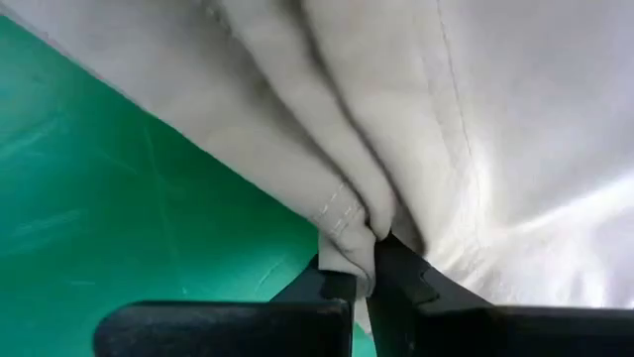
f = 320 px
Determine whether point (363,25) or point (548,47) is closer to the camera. point (363,25)
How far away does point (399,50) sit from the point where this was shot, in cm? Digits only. 9.8
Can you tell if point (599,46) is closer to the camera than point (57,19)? no
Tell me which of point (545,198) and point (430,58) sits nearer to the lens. point (430,58)
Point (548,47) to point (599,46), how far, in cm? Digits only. 2.4
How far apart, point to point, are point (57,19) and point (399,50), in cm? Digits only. 8.8
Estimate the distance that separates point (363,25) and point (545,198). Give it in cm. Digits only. 12.0
